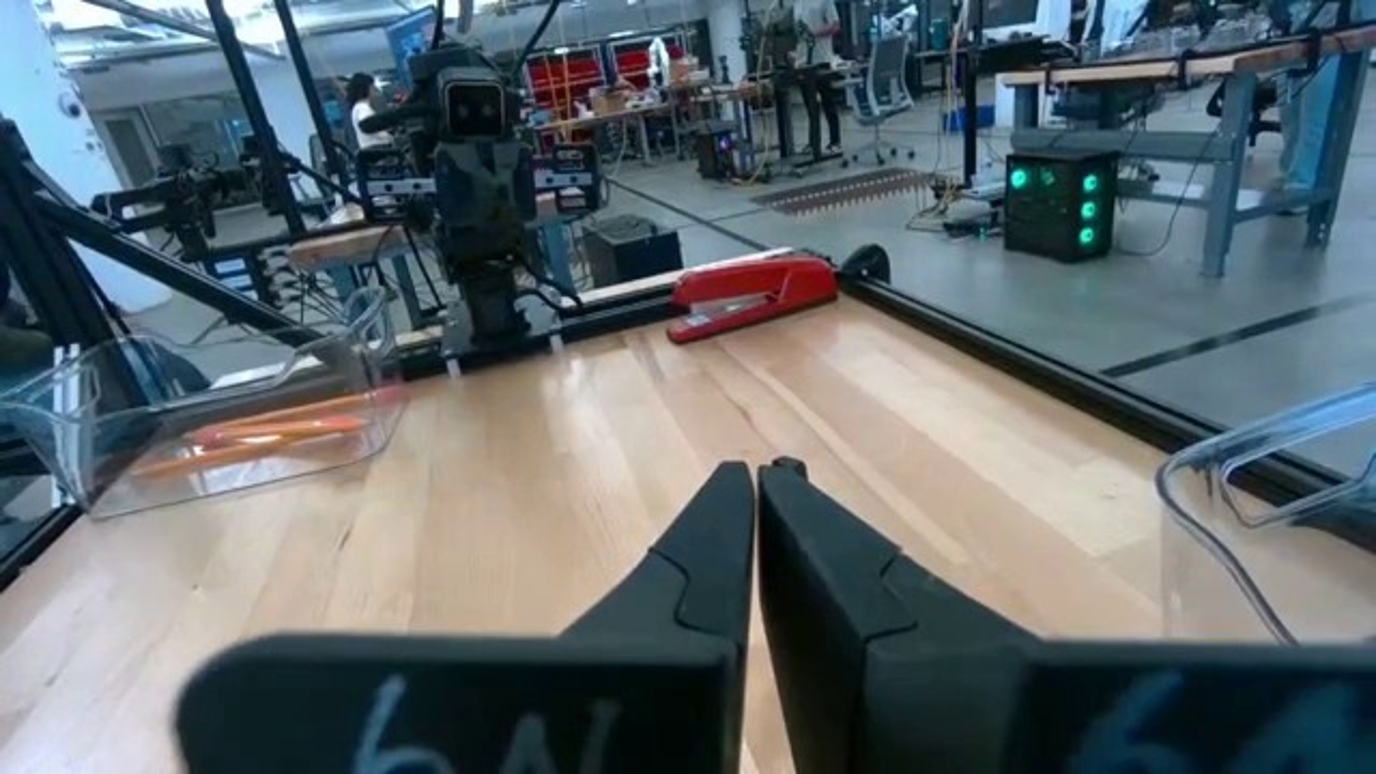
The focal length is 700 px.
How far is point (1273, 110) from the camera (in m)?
3.615
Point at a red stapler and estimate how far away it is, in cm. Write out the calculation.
Position in the image: (734, 293)
Opposite edges: (687, 307), (833, 270)
Span in the image = sqrt((833 - 687)**2 + (307 - 270)**2) = 151 px
Physical span ~ 15.8 cm
Distance = focal length * physical span / span in the image = 700 * 15.8 / 151 = 73.2 cm
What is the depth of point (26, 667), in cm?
38.5
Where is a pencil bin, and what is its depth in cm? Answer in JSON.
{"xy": [160, 426], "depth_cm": 64.9}
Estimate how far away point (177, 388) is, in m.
0.686
